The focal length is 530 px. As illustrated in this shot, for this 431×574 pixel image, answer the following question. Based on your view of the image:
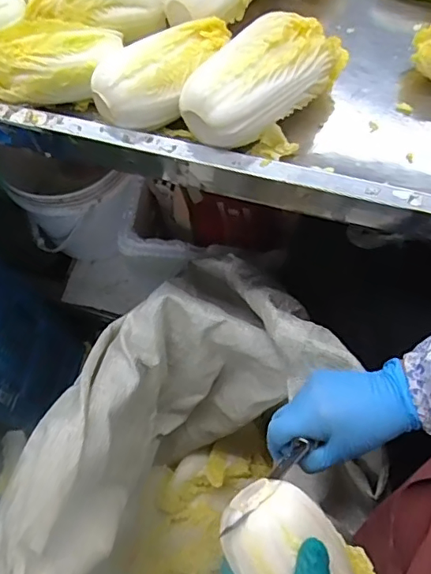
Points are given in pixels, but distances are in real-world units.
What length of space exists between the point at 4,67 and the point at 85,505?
47.4 centimetres

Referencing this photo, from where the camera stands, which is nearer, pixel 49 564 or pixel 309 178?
pixel 309 178

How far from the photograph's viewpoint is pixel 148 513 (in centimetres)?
86.4

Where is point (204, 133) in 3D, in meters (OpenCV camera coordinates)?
(-0.010, -0.134, 0.458)

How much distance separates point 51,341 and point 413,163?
84.9 cm

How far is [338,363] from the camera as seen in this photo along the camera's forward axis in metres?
0.551

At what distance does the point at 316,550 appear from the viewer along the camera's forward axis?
0.344 meters

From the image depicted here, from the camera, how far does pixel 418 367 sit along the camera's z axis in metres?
0.435

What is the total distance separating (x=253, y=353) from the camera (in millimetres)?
635

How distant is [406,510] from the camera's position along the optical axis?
16.39 inches

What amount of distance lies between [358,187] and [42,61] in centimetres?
30.9

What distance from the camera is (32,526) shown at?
0.548 metres

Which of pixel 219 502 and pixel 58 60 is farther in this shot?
pixel 219 502

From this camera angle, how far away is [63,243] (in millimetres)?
1111

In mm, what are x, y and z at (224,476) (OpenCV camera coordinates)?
(13, 314, 873)

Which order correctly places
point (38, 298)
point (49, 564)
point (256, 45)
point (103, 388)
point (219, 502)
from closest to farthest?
point (256, 45) < point (49, 564) < point (103, 388) < point (219, 502) < point (38, 298)

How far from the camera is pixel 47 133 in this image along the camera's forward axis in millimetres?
489

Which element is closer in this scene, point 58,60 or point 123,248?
point 58,60

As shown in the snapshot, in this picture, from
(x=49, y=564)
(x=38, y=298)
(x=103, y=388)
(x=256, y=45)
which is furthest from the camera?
(x=38, y=298)

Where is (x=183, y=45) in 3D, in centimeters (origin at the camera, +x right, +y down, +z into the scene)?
(-2.9, -21.6, 46.8)

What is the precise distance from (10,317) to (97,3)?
0.635 metres

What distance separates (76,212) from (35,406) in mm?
426

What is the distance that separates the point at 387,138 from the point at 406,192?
0.288 ft
